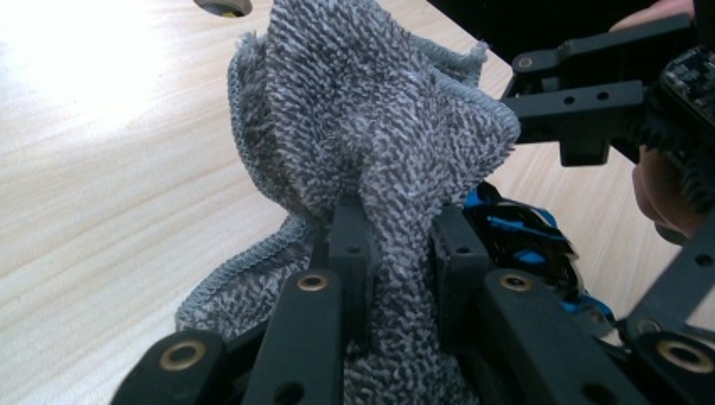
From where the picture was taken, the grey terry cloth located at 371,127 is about 9.1 centimetres away.
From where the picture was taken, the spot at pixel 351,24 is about 9.1 centimetres away.
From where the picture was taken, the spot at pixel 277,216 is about 21.5 centimetres away.
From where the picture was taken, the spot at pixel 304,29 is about 8.9 centimetres away.
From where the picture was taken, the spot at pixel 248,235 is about 20.2 centimetres away.
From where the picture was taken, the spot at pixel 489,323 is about 6.7 centimetres away.
